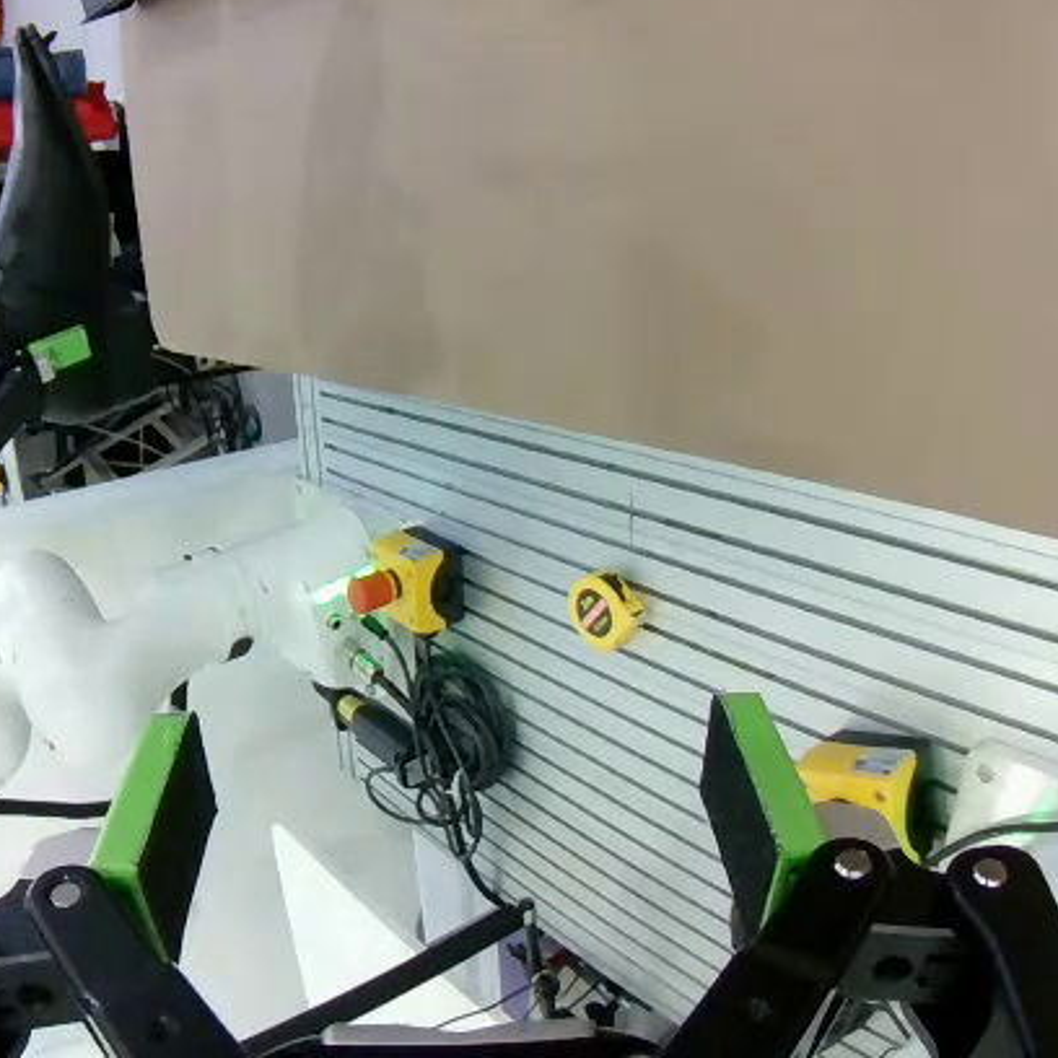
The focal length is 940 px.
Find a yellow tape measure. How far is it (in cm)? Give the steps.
Pixel: (605, 610)
Endpoints: (576, 582), (628, 633)
Size in pixels = sqrt((628 - 576)^2 + (633 - 582)^2) = 73 px
Physical size: about 5.8 cm
Depth = focal length * physical size / size in pixels = 940 * 5.8 / 73 = 74.7 cm
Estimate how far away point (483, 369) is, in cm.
57.6
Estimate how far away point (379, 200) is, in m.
0.622
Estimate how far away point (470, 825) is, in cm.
94.8
